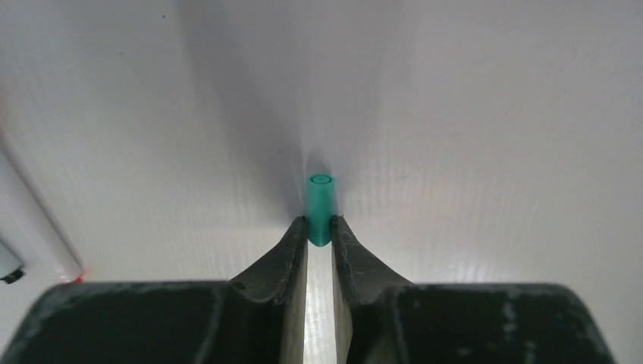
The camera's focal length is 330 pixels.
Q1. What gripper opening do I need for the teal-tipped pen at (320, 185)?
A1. It's about 1 centimetre across.

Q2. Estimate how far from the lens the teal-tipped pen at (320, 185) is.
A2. Looks like 13 centimetres.

